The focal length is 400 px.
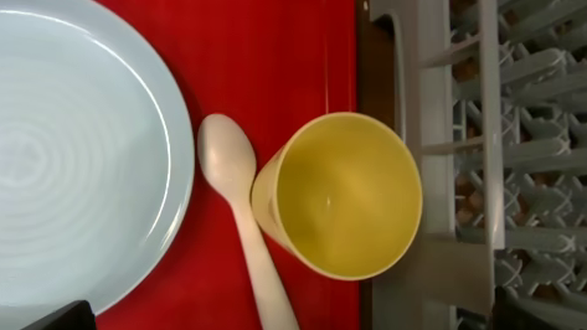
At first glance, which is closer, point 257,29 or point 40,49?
point 40,49

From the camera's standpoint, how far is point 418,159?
0.240 m

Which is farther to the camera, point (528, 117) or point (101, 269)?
point (528, 117)

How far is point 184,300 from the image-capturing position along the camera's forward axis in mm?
234

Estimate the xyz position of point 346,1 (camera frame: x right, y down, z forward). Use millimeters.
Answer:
(36, -110, 275)

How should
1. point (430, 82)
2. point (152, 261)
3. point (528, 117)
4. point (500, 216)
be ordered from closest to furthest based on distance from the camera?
point (500, 216) → point (152, 261) → point (430, 82) → point (528, 117)

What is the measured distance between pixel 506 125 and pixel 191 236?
23.3 cm

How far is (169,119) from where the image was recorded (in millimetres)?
232

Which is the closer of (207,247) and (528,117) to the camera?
(207,247)

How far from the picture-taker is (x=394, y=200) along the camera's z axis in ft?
0.684

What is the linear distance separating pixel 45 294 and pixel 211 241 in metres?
0.092

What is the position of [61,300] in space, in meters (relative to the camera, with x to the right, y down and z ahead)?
(-0.124, 0.073, 0.211)

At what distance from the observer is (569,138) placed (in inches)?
12.06

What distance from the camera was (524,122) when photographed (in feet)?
1.040

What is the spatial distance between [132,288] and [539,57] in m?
0.260

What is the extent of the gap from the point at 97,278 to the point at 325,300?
13.8 centimetres

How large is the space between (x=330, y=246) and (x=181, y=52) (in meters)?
0.148

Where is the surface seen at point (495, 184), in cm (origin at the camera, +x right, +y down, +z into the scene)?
(9.7, 0.9, 19.1)

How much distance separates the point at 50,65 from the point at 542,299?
1.174 ft

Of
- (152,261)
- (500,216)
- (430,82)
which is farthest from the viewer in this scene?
(430,82)

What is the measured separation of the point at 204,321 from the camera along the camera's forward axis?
23.6 cm

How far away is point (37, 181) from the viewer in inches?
8.50

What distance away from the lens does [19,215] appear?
0.694 feet
